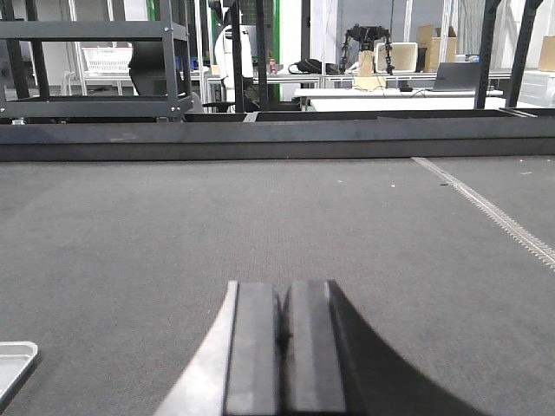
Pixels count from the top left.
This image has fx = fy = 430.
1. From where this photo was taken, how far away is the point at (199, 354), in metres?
0.085
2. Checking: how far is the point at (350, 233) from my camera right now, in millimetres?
562
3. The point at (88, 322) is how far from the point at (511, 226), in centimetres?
52.3
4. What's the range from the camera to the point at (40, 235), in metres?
0.576
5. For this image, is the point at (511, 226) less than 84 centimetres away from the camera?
Yes.
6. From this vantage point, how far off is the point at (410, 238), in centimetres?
54.5
